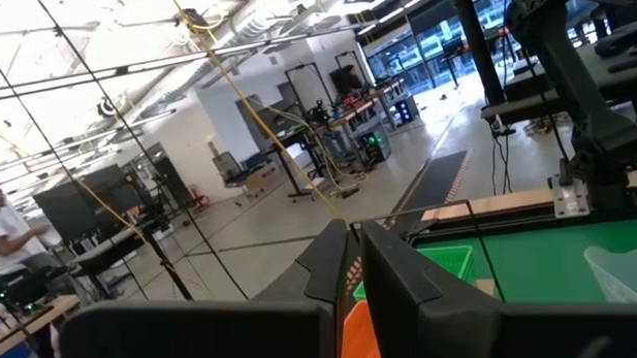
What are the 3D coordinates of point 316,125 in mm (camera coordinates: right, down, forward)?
(-33, -830, 5185)

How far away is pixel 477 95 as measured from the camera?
5.126 meters

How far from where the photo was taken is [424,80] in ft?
17.083

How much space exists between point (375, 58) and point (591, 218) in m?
5.139

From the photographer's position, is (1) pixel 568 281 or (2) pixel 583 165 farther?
(2) pixel 583 165

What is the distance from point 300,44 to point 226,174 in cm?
254.4

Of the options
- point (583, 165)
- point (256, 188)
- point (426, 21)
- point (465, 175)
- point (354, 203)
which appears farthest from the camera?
point (256, 188)

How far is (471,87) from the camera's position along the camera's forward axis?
510.0cm

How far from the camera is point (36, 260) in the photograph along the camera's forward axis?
2.656m

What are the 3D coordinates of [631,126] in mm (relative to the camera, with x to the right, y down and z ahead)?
(494, -83, 521)

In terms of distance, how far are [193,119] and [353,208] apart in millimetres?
3453

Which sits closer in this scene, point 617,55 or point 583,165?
point 583,165

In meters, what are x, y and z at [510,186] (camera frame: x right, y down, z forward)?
(1.504, 0.057, 2.595)

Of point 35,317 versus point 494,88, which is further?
point 35,317

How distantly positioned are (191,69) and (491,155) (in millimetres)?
4521

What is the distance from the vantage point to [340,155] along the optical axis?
5301mm

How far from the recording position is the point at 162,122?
5639 millimetres

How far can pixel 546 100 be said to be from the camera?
0.907 meters

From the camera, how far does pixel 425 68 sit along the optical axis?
5.154 meters

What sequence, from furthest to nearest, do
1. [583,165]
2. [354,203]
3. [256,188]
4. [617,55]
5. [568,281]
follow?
1. [256,188]
2. [354,203]
3. [617,55]
4. [583,165]
5. [568,281]

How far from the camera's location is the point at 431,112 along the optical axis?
17.938ft

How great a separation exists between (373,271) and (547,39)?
0.641 meters

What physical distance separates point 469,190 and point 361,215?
3.562 ft
